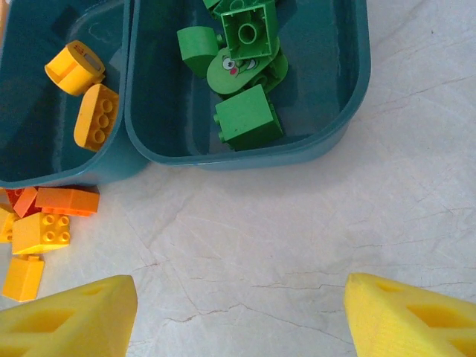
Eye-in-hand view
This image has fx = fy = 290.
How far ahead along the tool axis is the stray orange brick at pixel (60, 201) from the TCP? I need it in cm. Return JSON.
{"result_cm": 16.2}

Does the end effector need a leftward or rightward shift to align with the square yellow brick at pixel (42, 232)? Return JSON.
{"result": "left"}

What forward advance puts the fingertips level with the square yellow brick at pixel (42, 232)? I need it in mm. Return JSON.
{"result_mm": 153}

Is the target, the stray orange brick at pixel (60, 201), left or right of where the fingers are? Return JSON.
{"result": "left"}

